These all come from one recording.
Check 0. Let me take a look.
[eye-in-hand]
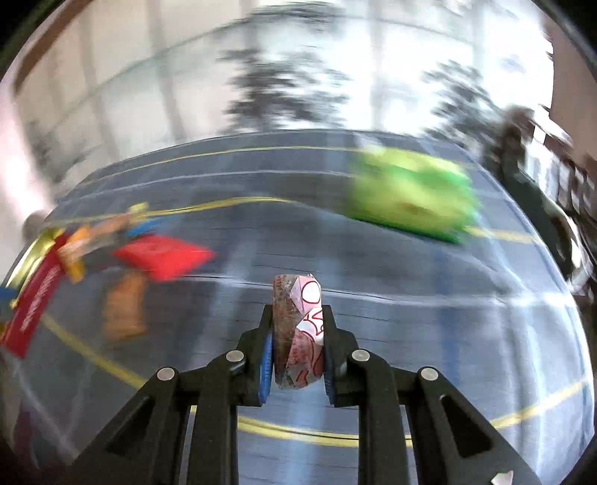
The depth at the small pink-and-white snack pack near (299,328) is 94 mm.
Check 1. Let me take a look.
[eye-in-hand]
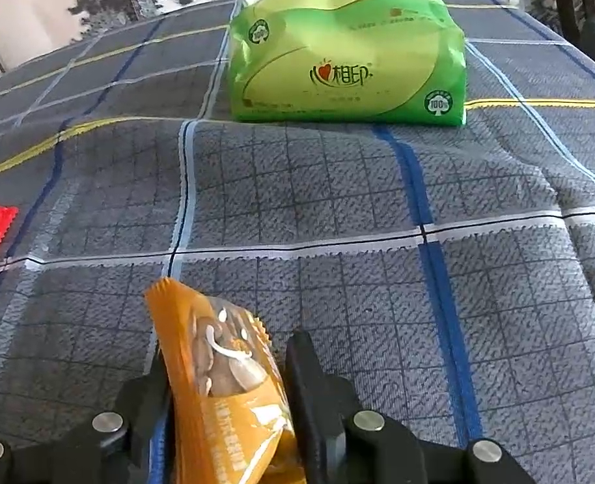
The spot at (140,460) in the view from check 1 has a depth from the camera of 67 mm.
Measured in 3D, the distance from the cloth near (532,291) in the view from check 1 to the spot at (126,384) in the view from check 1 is 123 mm.
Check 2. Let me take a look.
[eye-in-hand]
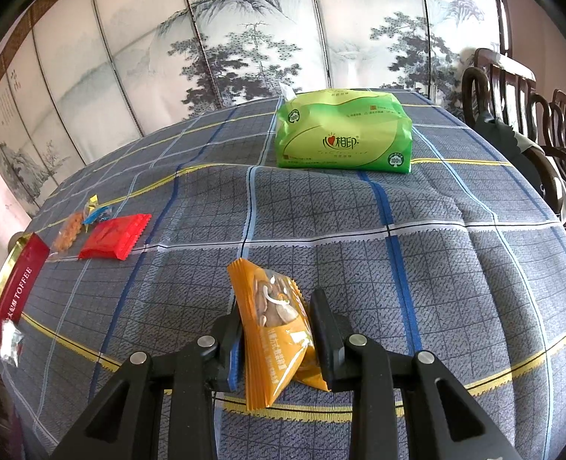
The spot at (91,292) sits 141 mm from the camera.
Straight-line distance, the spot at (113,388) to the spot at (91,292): 145 mm.
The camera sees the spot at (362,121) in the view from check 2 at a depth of 160 mm.
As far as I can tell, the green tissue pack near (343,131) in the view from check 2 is 164 mm from the camera.
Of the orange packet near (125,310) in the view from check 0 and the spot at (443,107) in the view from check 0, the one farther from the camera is the spot at (443,107) in the view from check 0.
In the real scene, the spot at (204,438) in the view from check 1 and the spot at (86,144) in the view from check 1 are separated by 186 mm, point to point.
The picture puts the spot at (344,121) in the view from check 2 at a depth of 163 mm.
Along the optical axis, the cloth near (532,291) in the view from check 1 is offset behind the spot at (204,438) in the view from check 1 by 35 mm.
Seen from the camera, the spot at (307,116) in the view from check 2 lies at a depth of 170 mm.
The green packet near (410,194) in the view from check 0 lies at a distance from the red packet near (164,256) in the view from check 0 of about 254 mm.
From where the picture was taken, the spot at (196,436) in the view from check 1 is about 80 mm away.
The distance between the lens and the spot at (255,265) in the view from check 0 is 211 mm.
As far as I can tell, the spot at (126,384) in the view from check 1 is 87 mm from the camera.
